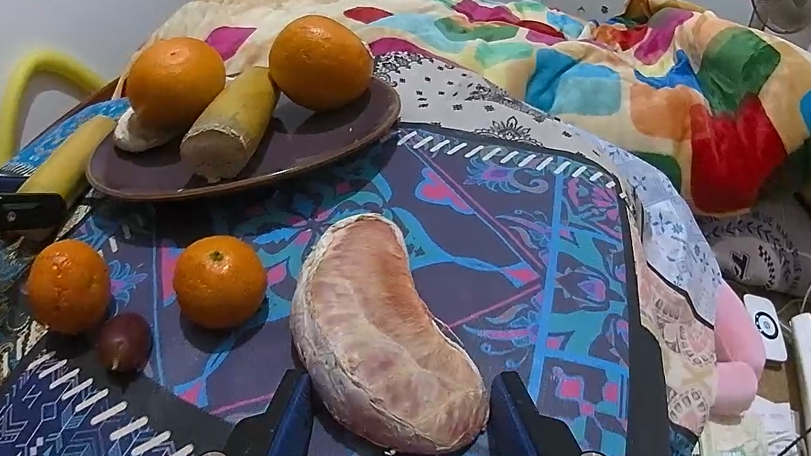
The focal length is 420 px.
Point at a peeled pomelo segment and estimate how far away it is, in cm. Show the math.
Pixel: (387, 337)
Opposite edges: (312, 383), (432, 316)
Span in pixels = sqrt((432 - 312)**2 + (383 - 316)**2) = 137 px
Actual span ~ 3.9 cm
Depth = focal length * actual span / span in pixels = 420 * 3.9 / 137 = 12.0 cm
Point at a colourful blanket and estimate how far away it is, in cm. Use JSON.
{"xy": [650, 81], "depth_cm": 45.0}
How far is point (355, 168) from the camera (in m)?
0.21
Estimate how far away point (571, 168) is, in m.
0.21
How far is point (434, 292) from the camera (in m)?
0.15
